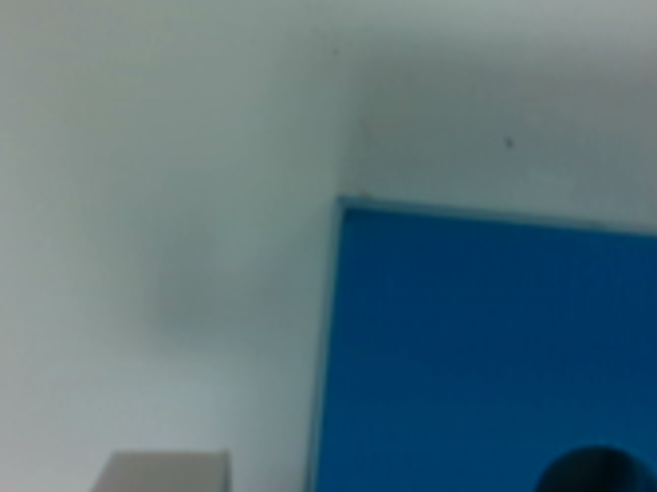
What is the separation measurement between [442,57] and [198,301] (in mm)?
50

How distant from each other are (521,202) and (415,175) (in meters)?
0.02

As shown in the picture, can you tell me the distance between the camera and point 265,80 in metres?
0.17

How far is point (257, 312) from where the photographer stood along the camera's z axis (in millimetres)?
177

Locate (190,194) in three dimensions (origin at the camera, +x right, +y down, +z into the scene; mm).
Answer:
(-20, -7, 175)

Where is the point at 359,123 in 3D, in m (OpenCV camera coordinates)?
(0.005, -0.018, 0.175)

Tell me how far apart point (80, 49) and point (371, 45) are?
1.66 inches

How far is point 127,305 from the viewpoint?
17.6cm

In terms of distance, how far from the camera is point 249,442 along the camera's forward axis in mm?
179

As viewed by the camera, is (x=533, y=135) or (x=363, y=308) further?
(x=533, y=135)

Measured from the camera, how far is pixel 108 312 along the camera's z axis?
6.95 inches

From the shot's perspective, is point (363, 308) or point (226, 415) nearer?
point (363, 308)

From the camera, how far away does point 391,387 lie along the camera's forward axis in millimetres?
155

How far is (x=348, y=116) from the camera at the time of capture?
17.4 cm

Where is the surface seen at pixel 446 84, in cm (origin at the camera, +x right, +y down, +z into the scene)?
(1.7, -2.3, 17.4)

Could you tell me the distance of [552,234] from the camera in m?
0.15

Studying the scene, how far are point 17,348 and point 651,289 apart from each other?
0.293 feet

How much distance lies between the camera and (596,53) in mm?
175

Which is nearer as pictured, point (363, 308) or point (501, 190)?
point (363, 308)

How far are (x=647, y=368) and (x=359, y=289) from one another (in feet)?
0.12
